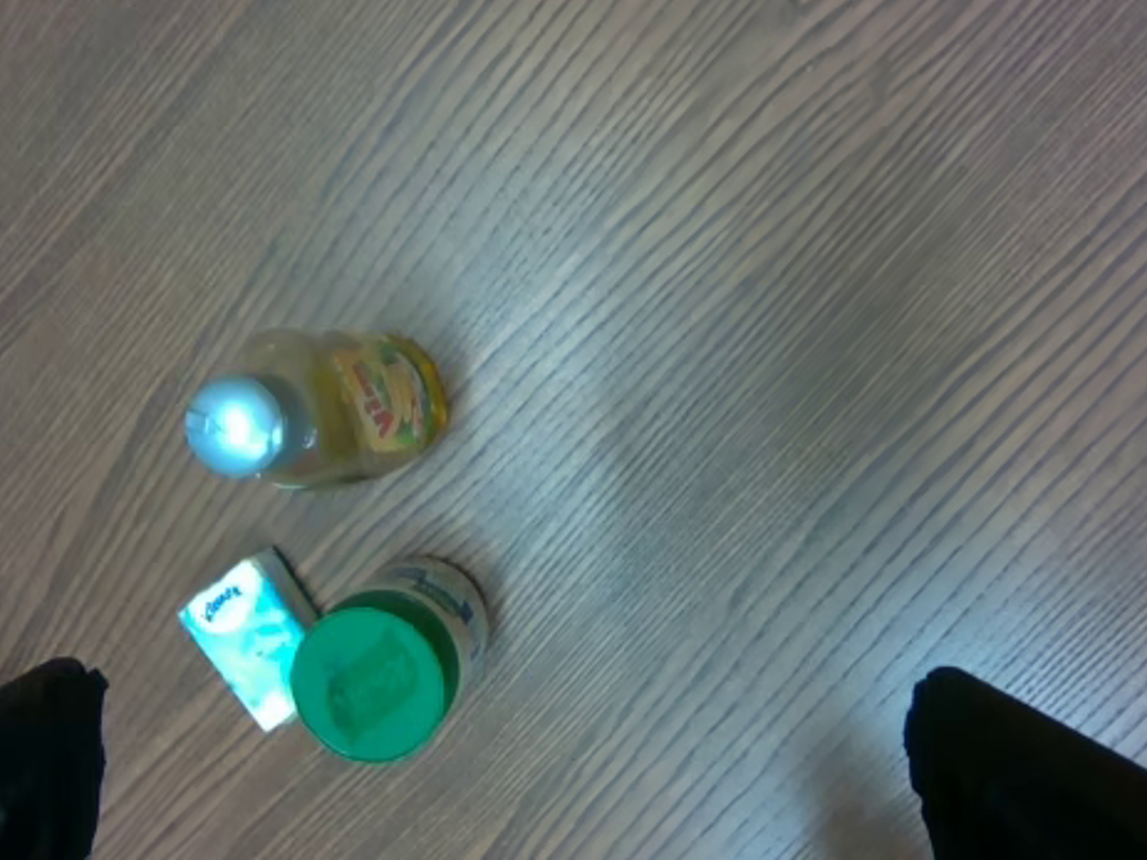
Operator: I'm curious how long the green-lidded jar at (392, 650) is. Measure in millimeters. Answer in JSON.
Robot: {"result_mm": 98}
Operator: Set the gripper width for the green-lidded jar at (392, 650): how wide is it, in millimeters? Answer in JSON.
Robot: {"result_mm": 62}
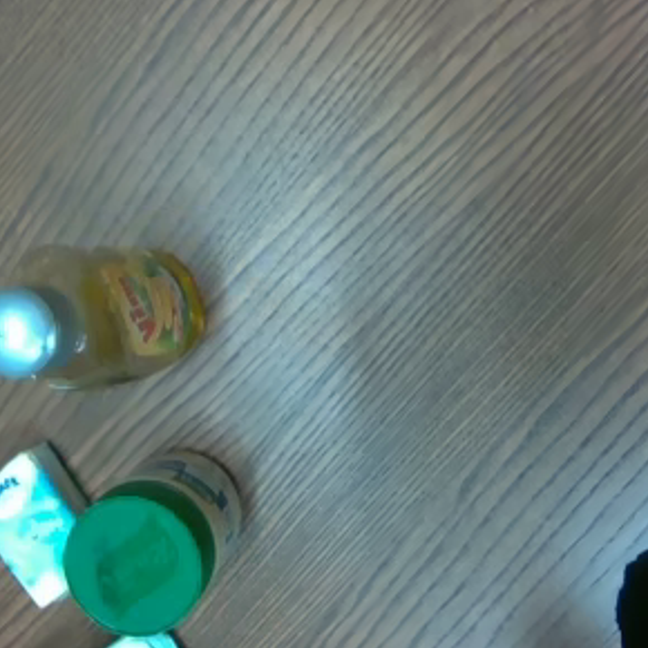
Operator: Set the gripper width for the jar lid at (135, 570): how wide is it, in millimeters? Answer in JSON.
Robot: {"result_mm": 64}
